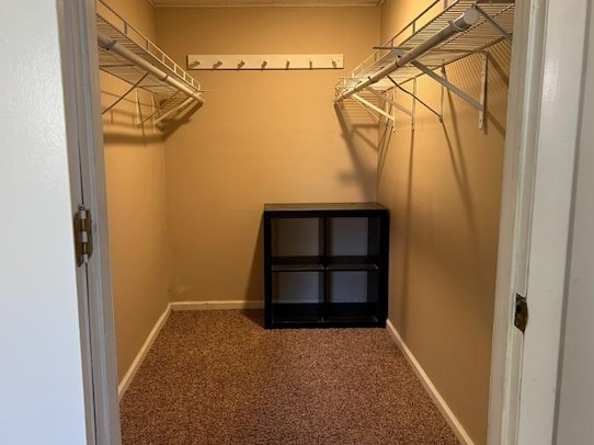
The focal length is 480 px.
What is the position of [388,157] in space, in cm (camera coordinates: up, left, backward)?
(44, -61, -325)

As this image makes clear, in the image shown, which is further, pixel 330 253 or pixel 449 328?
pixel 330 253

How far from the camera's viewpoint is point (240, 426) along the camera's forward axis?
216 cm

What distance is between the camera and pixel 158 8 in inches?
131

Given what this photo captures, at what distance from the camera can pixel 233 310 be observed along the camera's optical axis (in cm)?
371

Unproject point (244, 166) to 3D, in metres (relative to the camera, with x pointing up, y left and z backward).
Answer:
(0.42, 0.39, -3.56)

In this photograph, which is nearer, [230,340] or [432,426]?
[432,426]

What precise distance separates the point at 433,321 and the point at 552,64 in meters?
1.80

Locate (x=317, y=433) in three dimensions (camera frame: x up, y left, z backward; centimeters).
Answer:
(-93, -9, -212)

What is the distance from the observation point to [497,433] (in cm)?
95

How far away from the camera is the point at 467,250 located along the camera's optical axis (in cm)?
198

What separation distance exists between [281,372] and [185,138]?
5.92 feet

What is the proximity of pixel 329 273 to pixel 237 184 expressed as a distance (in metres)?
0.94

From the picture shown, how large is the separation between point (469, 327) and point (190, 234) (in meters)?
2.27

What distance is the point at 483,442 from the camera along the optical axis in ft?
6.07

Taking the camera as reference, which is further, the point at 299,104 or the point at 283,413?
the point at 299,104

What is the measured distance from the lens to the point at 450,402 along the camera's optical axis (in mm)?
2181

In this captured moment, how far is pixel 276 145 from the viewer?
3548 mm

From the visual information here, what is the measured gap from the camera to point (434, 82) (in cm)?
239

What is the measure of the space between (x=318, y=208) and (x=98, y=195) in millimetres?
2486

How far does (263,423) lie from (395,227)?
4.96 feet
